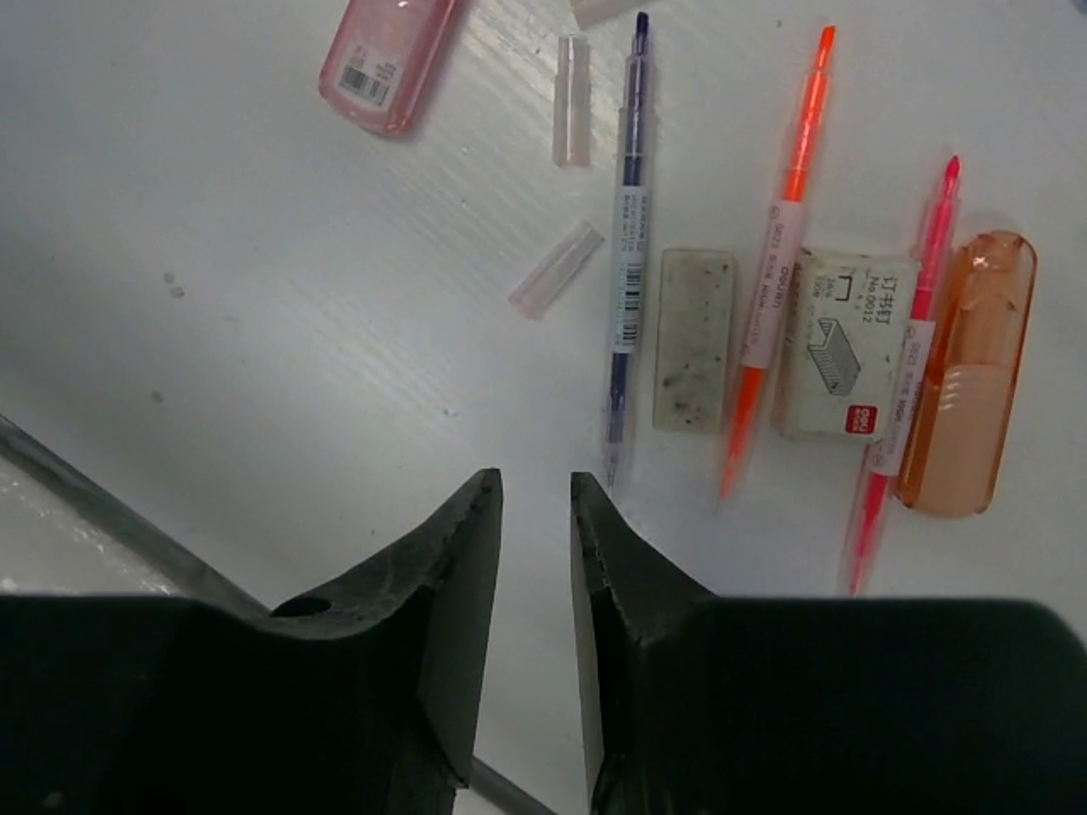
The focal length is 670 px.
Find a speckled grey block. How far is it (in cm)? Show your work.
Pixel: (695, 340)
Edge pixels: (688, 432), (699, 250)
Apparent span = sqrt((699 - 688)**2 + (432 - 250)**2) = 182 px
True span ~ 5.5 cm
Distance from the camera = focal length * true span / apparent span = 670 * 5.5 / 182 = 20.2 cm
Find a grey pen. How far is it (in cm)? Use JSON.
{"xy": [627, 238], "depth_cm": 19.8}
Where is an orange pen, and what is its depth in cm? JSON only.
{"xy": [778, 272], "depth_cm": 19.2}
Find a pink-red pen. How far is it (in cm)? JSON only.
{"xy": [902, 374], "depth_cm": 18.8}
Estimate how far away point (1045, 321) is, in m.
0.194
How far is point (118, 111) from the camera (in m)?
0.201
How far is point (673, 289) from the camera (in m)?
0.198
